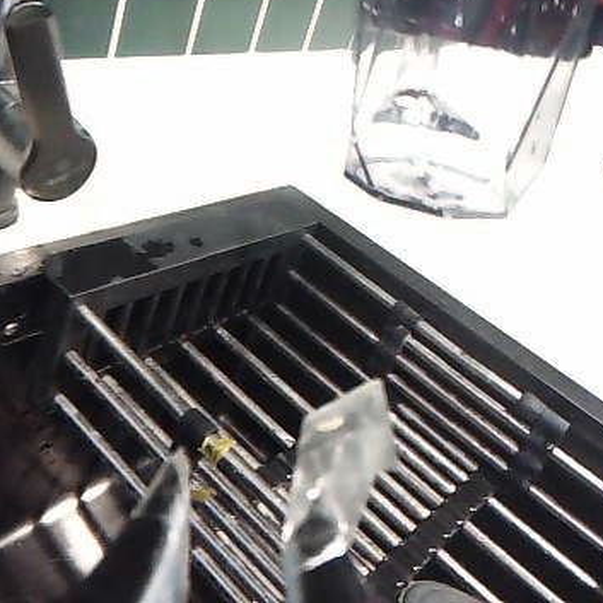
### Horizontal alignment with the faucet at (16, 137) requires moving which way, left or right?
left

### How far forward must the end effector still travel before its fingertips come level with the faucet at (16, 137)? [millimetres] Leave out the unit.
273

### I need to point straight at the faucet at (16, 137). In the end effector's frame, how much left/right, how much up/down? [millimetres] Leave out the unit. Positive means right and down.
-136, 77

